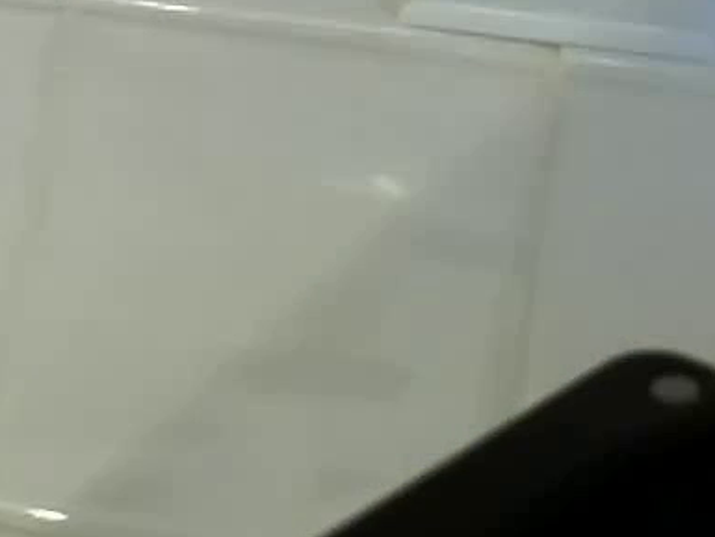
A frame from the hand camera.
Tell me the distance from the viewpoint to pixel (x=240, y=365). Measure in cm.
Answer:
Roughly 29.3 centimeters
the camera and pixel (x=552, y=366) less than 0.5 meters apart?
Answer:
Yes
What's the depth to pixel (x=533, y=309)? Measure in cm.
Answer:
Roughly 27.3 centimeters
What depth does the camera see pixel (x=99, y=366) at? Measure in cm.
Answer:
Roughly 30.3 centimeters
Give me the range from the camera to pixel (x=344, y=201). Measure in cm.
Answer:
Roughly 28.7 centimeters
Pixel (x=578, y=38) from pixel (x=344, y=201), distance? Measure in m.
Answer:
Roughly 0.059 meters
